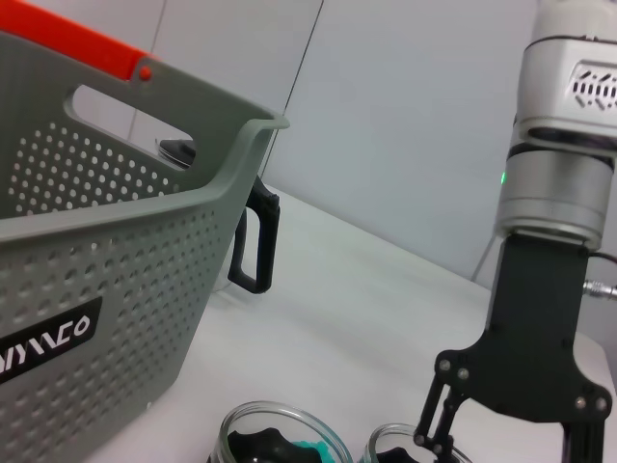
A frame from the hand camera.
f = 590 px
- Find out if the spot at (366, 128) is farther than 220 centimeters from the camera
Return JSON.
- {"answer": false}
- Find out if the spot at (604, 336) is farther than 200 centimeters from the camera
Return JSON.
- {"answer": false}
- Find out if the spot at (398, 53) is farther than 40 centimeters from the camera
Return JSON.
- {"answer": true}
- Find out if the spot at (169, 58) is farther than 100 centimeters from the camera
Return JSON.
- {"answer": false}
- Find out if the spot at (372, 86) is farther than 40 centimeters from the camera
Return JSON.
- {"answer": true}
- Find out if the spot at (514, 106) is farther than 40 centimeters from the camera
Return JSON.
- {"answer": true}
- Compute the depth of the spot at (357, 143) in camera coordinates. Use centimetres. Return JSON.
- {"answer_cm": 95.1}
- So how far is the spot at (366, 128) from the spot at (357, 143)? Use centimetres. Return JSON.
- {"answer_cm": 2.8}
